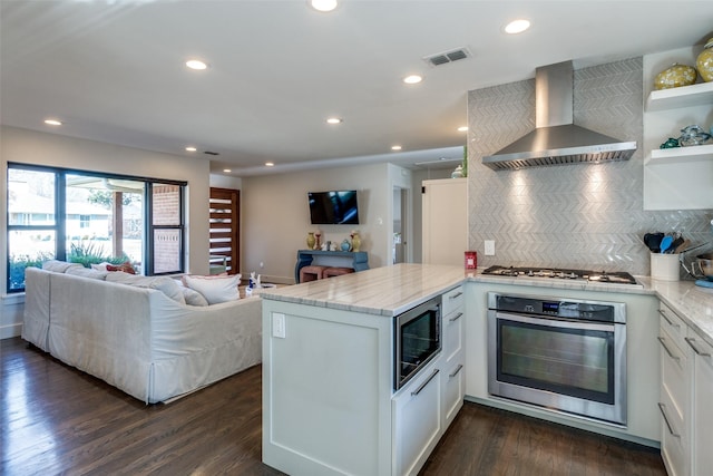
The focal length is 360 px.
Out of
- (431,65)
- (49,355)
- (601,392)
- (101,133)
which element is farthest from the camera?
(101,133)

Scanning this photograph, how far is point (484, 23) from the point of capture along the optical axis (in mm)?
2098

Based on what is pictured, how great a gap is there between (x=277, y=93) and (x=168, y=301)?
199cm

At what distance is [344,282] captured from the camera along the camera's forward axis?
236 centimetres

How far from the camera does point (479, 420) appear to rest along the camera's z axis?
2439 millimetres

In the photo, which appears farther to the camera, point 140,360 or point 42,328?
point 42,328

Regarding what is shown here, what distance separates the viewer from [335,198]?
742 centimetres

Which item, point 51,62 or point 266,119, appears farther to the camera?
point 266,119

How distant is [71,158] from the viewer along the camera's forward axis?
480 cm

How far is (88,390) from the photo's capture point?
9.46 feet

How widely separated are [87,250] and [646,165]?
250 inches

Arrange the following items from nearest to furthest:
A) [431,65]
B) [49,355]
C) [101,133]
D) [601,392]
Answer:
[601,392], [431,65], [49,355], [101,133]

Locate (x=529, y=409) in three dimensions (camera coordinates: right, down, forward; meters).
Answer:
(1.19, 1.18, 2.45)

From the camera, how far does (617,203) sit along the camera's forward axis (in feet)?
8.55

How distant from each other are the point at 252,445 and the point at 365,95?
2.90 meters

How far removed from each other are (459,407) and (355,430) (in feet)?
3.74

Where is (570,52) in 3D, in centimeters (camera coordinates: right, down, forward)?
(148, -128, 246)

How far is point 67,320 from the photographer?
3.44 meters

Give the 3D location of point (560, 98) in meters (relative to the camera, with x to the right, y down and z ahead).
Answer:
(1.53, -1.04, 2.67)

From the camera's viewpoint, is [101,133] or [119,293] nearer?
[119,293]

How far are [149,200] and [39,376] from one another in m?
3.20

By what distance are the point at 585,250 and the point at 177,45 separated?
3229 millimetres

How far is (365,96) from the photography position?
10.9 feet
